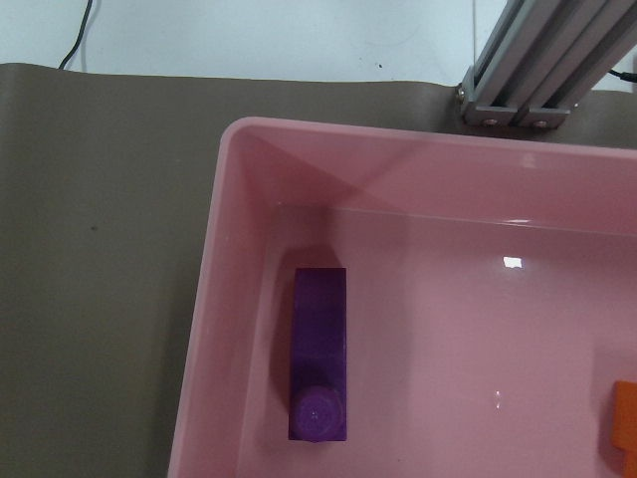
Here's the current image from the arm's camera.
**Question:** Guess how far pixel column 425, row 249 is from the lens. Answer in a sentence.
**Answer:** Its depth is about 30.0 cm.

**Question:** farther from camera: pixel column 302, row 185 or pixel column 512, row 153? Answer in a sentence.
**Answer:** Pixel column 302, row 185, it's more distant.

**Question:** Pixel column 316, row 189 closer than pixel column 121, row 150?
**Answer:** Yep

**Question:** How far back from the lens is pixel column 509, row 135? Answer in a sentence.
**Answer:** I'd estimate 31.4 cm.

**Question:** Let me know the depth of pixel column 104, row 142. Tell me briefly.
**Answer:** Around 32.8 cm.

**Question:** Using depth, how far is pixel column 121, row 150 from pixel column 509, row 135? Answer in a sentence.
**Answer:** That's roughly 26.8 cm.

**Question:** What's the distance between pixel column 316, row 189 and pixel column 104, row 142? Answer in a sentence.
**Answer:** I'd say 16.2 cm.

